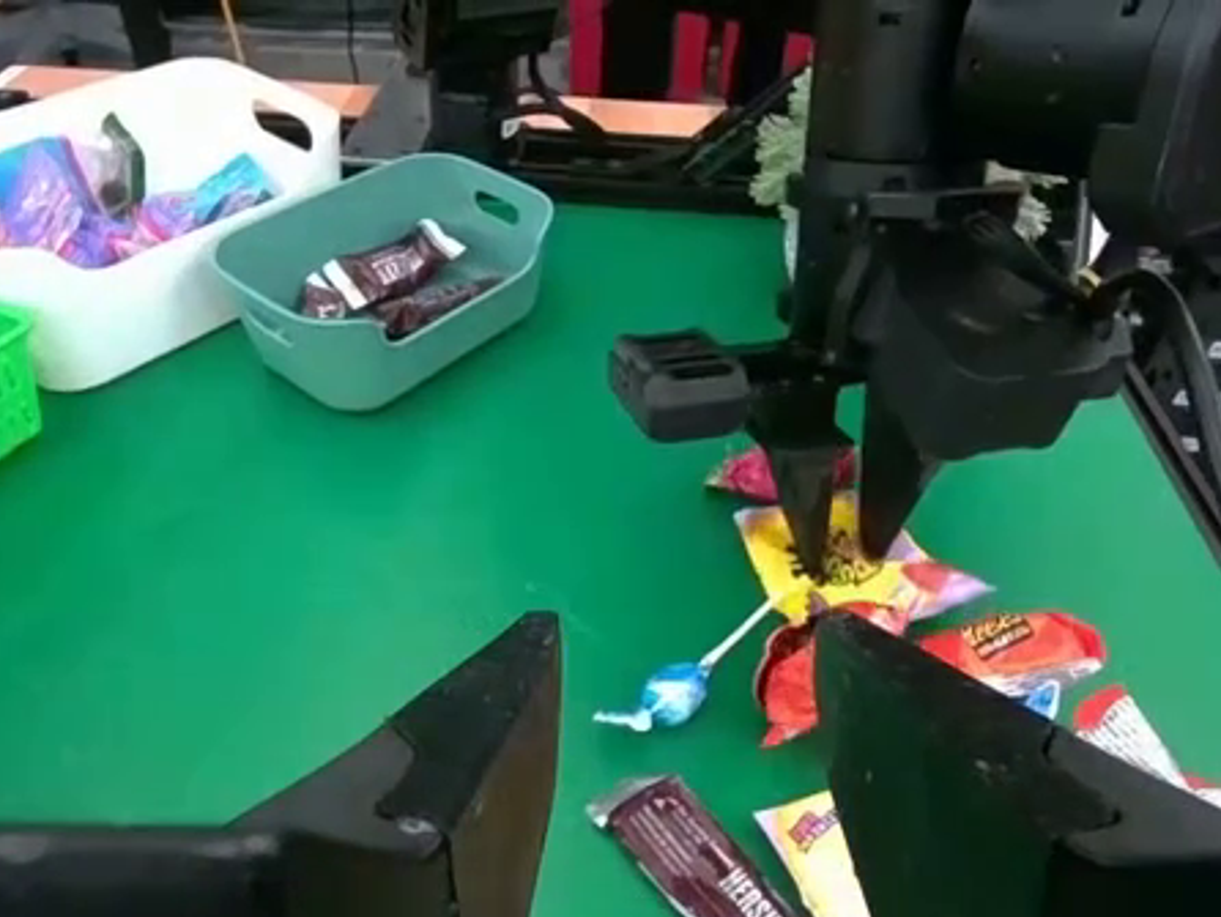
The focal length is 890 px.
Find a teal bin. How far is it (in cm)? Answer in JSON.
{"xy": [335, 357], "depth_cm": 38.4}
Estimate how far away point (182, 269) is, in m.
0.42
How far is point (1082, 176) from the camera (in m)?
0.21
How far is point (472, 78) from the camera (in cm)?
52.7
